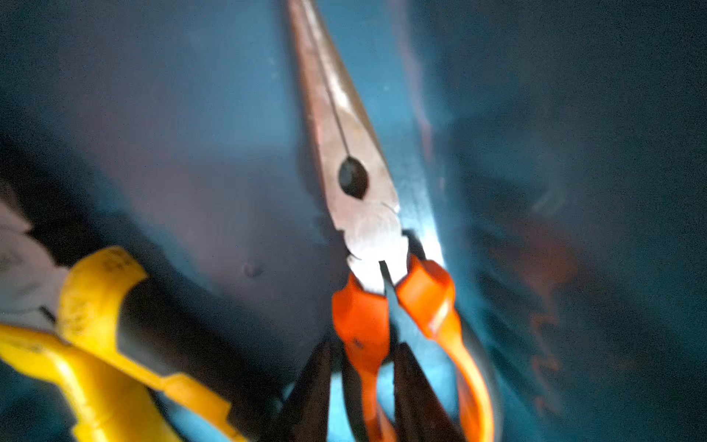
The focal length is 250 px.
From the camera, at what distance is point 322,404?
0.073m

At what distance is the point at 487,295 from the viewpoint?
0.260 ft

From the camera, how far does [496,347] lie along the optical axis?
0.083 metres

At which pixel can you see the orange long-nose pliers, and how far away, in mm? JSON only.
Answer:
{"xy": [366, 230], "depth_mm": 69}

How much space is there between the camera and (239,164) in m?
0.072

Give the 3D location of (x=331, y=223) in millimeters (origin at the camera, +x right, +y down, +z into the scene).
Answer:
(-8, 3, 80)

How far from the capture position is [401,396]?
6.9 cm

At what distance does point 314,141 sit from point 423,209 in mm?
41

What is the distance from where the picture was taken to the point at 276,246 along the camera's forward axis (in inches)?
3.15

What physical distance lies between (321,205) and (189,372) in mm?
60

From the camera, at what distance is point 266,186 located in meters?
0.075

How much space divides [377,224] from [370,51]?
45 millimetres

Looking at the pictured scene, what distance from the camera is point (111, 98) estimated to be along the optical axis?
64 mm

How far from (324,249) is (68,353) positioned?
72 millimetres

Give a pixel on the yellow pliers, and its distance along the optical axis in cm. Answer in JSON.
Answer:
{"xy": [96, 306], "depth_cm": 6.4}

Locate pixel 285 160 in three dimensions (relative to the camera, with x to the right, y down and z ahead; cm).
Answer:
(-2.1, -1.5, 7.3)

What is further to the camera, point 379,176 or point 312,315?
point 312,315

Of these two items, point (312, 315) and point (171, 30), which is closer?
point (171, 30)
